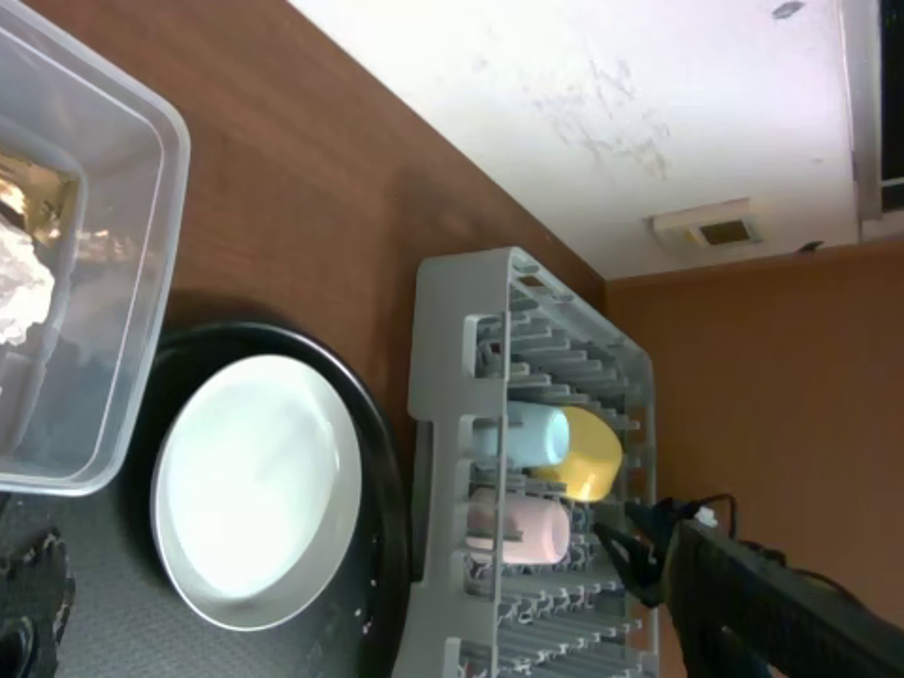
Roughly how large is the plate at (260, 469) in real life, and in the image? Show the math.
Real size ~ 18.7 cm
Opposite edges: (243, 630), (270, 355)
Apparent size = sqrt((270 - 243)**2 + (630 - 355)**2) = 276 px
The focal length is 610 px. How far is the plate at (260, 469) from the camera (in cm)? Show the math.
Distance from the camera = focal length * real size / apparent size = 610 * 18.7 / 276 = 41.3 cm
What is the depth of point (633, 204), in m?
0.830
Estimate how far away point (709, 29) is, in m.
0.523
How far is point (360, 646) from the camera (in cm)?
51.6
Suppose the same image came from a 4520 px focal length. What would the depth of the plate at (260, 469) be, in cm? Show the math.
Distance from the camera = focal length * real size / apparent size = 4520 * 18.7 / 276 = 306.2 cm
